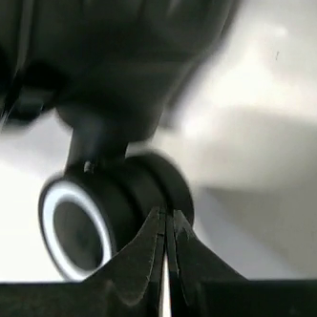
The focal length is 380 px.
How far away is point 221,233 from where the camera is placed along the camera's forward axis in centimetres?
15.7

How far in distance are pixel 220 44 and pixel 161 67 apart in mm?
25

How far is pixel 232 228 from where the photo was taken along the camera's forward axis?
0.500 feet

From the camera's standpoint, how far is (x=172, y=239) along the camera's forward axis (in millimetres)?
109

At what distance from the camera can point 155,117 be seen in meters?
0.156

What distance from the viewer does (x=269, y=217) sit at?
0.138 metres

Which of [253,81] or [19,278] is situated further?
[19,278]

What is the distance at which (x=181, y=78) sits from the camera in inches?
5.86

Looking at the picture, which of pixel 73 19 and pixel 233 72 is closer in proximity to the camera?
pixel 73 19

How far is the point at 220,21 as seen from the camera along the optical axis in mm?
133

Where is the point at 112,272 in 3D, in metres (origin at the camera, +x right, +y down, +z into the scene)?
(-0.010, 0.026, 0.085)

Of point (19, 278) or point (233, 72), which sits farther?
point (19, 278)

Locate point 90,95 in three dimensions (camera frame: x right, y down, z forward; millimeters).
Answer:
(-24, -23, 136)

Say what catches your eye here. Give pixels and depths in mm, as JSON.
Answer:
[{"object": "wheel", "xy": [82, 226], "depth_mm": 151}]

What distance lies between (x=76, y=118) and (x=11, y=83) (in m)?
0.032

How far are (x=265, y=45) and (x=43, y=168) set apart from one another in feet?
0.620

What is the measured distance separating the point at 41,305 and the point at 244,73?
12.0 cm

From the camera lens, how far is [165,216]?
134mm
